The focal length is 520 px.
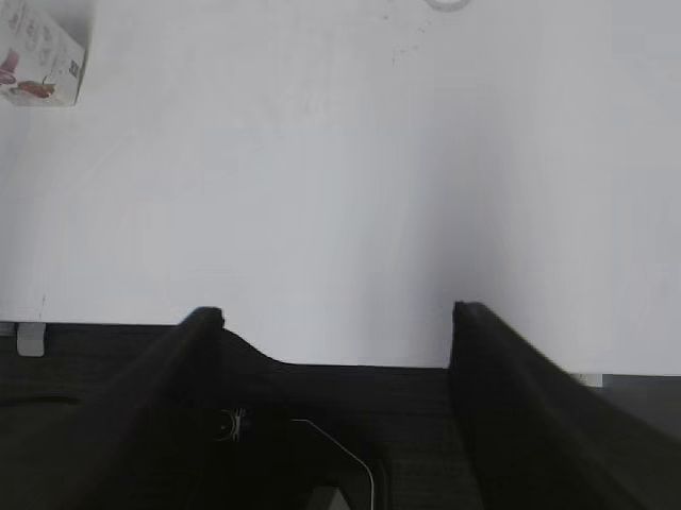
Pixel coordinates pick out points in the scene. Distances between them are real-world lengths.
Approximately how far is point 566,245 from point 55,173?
1.292 feet

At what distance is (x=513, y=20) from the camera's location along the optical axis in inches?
16.28

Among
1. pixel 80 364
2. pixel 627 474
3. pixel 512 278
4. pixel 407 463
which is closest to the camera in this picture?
pixel 627 474

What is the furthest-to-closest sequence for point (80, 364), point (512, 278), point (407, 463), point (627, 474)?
point (80, 364)
point (407, 463)
point (512, 278)
point (627, 474)

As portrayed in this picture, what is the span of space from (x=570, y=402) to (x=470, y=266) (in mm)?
294

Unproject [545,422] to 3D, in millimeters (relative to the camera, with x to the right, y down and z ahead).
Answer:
(28, 26, 74)

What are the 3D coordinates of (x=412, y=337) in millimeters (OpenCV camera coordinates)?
(48, 70, 360)

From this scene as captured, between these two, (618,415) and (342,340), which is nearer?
(618,415)

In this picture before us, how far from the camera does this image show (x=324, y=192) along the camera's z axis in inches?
15.52

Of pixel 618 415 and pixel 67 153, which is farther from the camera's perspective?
pixel 67 153

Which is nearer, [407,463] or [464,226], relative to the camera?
[464,226]

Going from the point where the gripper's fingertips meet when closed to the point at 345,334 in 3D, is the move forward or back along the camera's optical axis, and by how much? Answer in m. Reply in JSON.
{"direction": "forward", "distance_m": 0.244}

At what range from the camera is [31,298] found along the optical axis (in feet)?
1.30

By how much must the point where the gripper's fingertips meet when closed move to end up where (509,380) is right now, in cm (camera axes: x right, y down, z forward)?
(2.9, -0.1, -3.4)

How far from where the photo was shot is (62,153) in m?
0.43

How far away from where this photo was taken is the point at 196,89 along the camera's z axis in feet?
1.41

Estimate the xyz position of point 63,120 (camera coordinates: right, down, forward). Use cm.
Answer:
(-23.1, -9.5, 43.5)

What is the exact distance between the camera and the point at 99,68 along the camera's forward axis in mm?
445

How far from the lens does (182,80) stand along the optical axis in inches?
17.08

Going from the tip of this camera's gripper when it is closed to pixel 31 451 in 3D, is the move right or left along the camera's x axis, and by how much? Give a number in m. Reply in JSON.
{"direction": "left", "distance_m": 0.039}

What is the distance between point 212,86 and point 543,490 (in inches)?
16.20

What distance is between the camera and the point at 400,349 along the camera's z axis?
0.36 m

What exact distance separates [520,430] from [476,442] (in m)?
0.02

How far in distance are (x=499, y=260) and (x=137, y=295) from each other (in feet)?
0.87

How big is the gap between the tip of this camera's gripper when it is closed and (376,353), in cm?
24.6

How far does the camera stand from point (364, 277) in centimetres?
37.4
